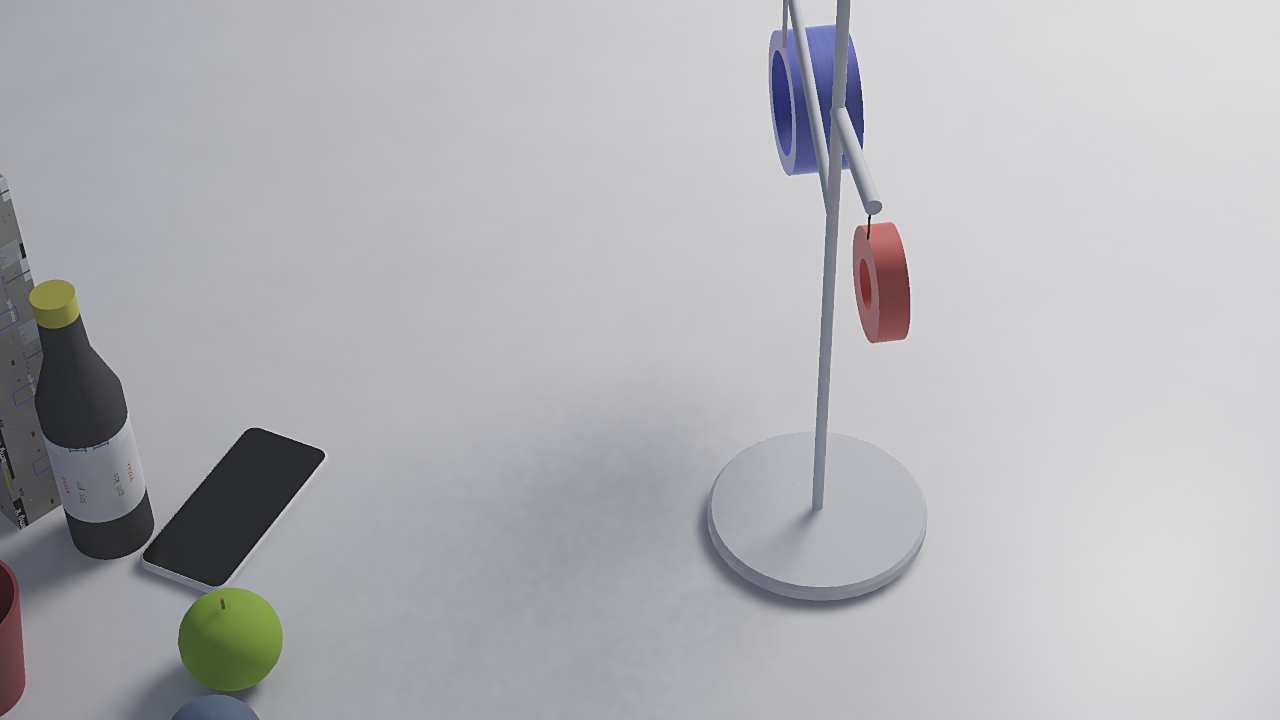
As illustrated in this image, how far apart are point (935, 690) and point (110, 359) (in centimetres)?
70.5

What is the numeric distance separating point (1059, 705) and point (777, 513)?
0.248 m

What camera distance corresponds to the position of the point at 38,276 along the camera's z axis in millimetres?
1892

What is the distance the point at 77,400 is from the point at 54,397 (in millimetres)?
16

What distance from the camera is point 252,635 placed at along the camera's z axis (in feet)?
5.052

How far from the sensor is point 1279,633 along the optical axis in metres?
1.597

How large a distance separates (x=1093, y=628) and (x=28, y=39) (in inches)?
44.80

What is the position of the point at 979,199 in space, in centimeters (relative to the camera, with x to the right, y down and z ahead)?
(28.6, -13.5, 194.3)

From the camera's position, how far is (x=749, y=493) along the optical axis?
66.25 inches

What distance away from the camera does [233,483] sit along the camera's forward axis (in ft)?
5.601

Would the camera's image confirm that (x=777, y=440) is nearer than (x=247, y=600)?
No

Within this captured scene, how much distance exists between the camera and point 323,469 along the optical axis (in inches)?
67.86

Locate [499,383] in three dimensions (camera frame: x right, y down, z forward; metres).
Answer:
(-0.109, 0.018, 1.791)

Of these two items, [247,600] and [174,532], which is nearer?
[247,600]

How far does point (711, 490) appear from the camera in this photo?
5.539 ft

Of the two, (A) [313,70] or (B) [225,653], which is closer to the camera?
(B) [225,653]

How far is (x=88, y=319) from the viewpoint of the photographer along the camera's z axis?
1853 mm
